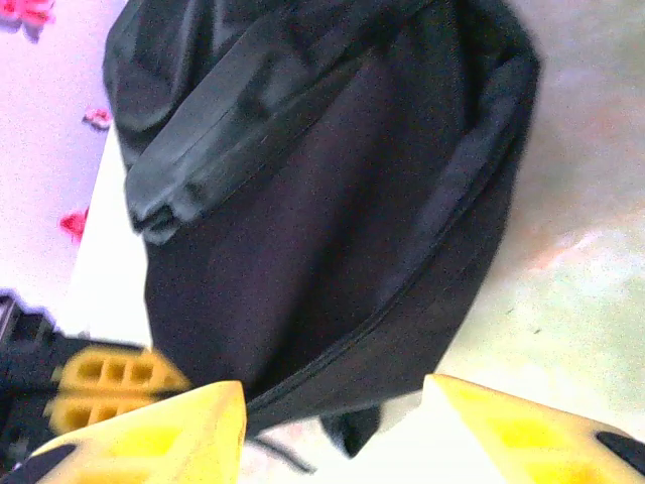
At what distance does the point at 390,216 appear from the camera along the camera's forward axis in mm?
194

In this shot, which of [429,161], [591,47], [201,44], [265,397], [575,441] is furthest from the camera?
[201,44]

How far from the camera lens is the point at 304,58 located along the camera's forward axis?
0.736ft

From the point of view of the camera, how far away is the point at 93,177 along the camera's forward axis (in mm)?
640

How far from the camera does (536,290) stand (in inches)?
8.27

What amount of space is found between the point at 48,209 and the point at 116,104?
1.157ft

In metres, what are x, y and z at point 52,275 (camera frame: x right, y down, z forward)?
(-0.428, 0.052, 0.610)

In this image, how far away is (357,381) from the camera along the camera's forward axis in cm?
17.4

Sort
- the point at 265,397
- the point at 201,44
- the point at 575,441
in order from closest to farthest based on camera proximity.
the point at 575,441
the point at 265,397
the point at 201,44

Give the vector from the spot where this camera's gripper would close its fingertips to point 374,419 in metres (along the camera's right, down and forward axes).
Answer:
(0.029, 0.074, 0.151)

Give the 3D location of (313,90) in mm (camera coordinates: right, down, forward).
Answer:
(-7, -87, 224)

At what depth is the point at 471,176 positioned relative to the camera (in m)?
0.165

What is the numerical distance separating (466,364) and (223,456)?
179 mm

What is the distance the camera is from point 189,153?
26.4 cm

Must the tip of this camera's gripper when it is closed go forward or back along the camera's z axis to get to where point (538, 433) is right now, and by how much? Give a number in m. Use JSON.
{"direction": "back", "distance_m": 0.023}

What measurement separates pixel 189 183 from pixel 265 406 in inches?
6.53

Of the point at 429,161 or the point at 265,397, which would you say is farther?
the point at 429,161

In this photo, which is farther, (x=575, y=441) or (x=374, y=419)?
(x=374, y=419)

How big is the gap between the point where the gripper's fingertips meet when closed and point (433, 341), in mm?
100

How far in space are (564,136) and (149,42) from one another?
33.1cm

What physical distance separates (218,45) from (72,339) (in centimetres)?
21.5

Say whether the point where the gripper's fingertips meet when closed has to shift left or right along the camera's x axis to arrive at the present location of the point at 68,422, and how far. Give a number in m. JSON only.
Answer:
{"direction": "left", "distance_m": 0.116}

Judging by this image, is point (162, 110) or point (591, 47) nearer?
point (591, 47)

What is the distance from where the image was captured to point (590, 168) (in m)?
0.206

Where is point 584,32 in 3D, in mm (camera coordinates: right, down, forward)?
(147, -119, 220)

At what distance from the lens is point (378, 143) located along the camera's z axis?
20.5 centimetres

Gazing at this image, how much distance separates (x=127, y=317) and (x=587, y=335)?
1.450 ft
